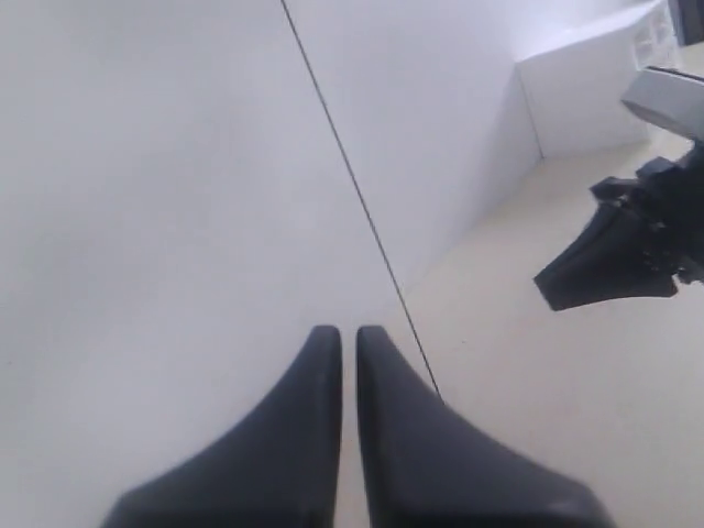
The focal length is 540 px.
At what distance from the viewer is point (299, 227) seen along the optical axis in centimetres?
72.5

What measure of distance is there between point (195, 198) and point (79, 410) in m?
0.246

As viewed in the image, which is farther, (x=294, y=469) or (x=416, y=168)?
(x=416, y=168)

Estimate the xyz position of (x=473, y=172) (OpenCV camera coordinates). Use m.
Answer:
(0.235, -0.128, 1.030)

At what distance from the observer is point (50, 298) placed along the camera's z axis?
50.8cm

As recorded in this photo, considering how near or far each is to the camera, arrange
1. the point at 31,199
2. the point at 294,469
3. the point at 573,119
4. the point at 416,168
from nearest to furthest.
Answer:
1. the point at 294,469
2. the point at 31,199
3. the point at 416,168
4. the point at 573,119

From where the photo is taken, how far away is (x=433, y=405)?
0.082 m

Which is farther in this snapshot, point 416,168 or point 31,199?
point 416,168

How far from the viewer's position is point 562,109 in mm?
1225

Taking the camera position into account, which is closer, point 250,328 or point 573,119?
point 250,328

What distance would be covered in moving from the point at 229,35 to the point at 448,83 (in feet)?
1.499

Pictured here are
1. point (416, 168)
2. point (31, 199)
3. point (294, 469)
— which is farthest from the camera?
point (416, 168)

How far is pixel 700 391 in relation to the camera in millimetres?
527

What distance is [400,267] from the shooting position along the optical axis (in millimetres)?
877

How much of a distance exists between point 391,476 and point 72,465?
565 mm

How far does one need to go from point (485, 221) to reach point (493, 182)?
0.087 m

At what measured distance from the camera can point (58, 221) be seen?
1.705 ft

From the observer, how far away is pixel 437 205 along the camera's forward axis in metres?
0.944

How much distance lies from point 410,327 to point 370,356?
0.740 metres

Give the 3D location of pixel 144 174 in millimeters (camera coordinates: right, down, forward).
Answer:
(-219, -69, 579)

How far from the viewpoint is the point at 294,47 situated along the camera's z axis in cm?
72.8

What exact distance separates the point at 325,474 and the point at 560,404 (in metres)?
0.555

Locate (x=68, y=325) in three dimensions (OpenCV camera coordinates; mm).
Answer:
(-268, 81, 520)
